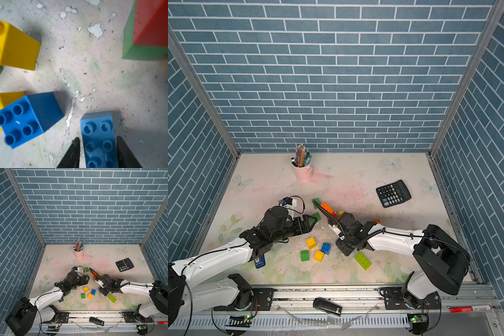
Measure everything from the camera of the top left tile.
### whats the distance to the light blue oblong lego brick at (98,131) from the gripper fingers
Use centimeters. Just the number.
1.6

